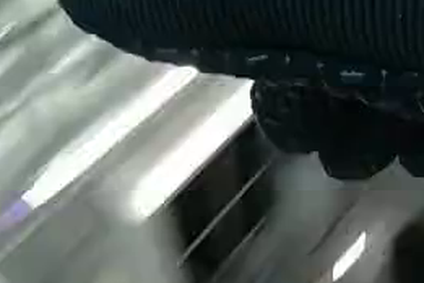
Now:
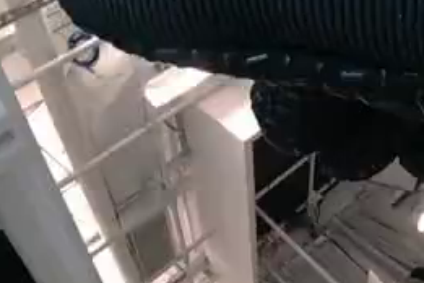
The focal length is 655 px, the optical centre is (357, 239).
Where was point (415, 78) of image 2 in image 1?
on the gripper
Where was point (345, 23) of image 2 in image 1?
on the gripper
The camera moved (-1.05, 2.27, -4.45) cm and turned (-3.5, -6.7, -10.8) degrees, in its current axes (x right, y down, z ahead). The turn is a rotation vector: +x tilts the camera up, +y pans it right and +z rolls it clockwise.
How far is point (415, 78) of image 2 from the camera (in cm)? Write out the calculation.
Same point in image 1: it moves with the camera, so can't triangulate
Estimated depth ≈ 7.0 cm
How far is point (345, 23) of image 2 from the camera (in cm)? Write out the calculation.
Same point in image 1: it moves with the camera, so can't triangulate
Estimated depth ≈ 7.0 cm
